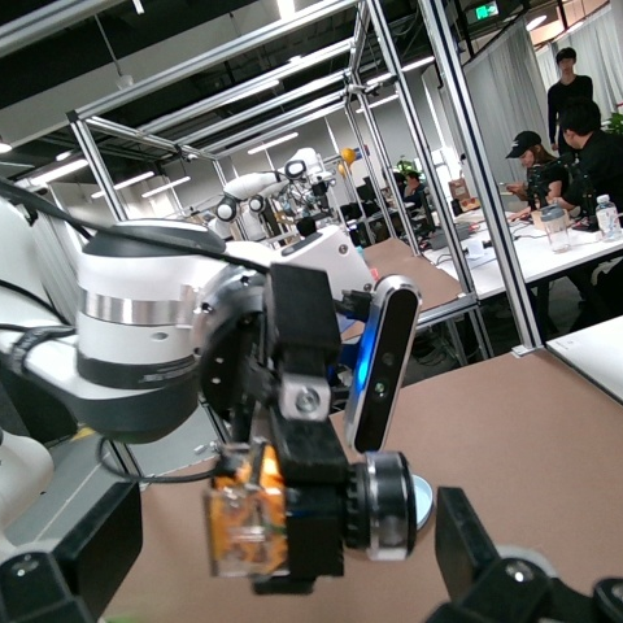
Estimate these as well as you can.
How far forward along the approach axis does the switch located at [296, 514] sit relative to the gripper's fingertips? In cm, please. 5.7 cm.
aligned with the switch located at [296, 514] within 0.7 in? No.
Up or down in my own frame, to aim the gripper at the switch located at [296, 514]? Down.
